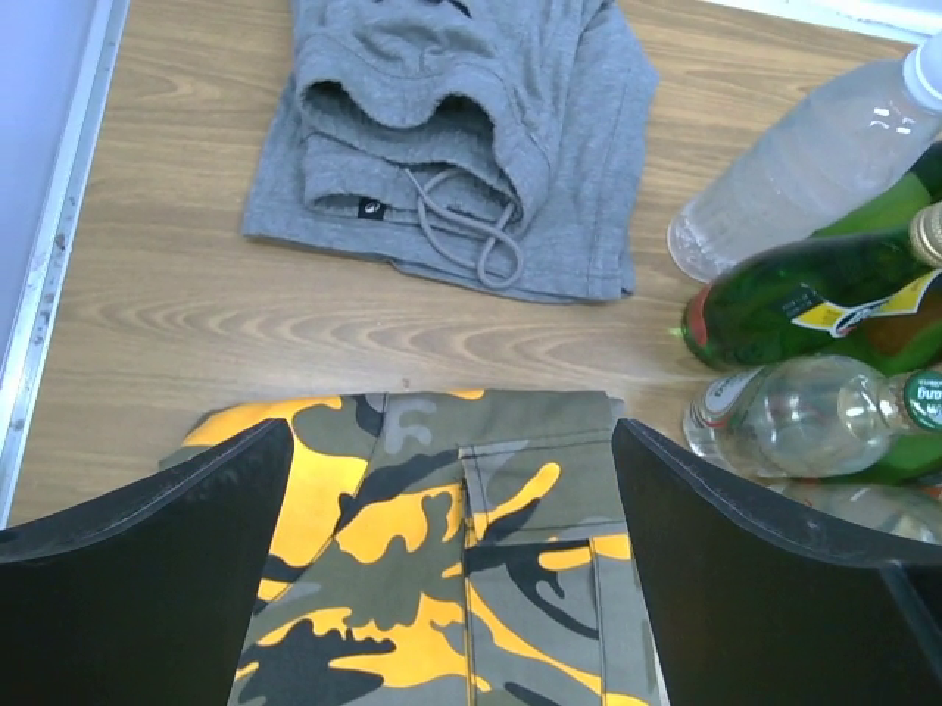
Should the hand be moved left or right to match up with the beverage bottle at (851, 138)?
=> Going by the photo, right.
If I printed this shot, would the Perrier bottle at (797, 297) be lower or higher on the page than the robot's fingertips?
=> The Perrier bottle at (797, 297) is higher in the shot.
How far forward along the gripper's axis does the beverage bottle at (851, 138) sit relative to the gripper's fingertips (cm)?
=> 17.0 centimetres along the approach axis.
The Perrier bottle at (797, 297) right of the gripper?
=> Yep
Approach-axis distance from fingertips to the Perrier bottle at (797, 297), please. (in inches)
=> 5.5 inches along the approach axis.
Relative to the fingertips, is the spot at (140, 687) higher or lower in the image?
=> In the image, the spot at (140, 687) appears lower than the fingertips.
